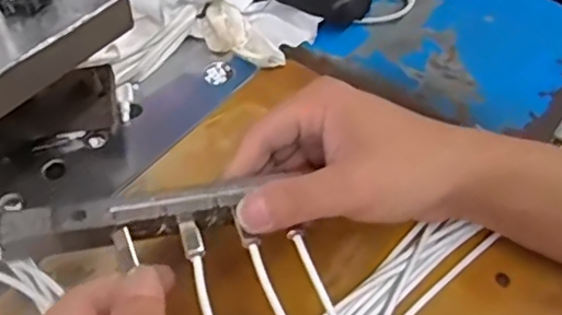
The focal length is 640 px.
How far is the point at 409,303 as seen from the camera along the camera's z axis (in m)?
0.34

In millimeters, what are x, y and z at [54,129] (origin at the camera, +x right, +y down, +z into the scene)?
(-132, -18, 386)

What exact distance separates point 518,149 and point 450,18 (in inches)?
7.31

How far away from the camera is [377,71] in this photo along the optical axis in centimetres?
44.7

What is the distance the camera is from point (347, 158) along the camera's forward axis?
0.32 metres

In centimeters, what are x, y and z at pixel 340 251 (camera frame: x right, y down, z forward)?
(3.4, 5.1, 36.6)

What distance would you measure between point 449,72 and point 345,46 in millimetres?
77

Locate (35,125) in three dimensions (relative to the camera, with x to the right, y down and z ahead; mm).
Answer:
(-142, -20, 382)

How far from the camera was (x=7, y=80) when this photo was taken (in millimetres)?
288

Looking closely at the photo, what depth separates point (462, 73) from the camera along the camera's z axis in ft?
1.45

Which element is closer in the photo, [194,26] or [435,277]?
[435,277]

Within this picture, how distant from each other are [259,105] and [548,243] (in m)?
0.19

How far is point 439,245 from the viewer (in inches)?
13.84

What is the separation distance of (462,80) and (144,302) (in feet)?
0.88

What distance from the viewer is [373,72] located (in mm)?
447

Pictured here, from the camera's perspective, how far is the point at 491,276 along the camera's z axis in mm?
352

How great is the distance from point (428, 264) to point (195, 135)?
0.17m

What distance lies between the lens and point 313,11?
0.46 metres

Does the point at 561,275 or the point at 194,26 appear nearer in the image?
the point at 561,275

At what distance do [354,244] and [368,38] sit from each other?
0.555 feet
